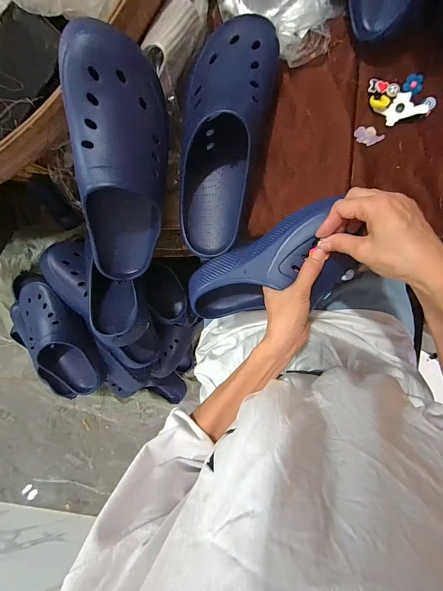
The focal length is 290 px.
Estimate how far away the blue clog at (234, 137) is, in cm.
37.6
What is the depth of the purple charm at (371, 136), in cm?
39.5
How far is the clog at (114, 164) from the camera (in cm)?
36.9
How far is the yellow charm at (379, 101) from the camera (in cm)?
38.8
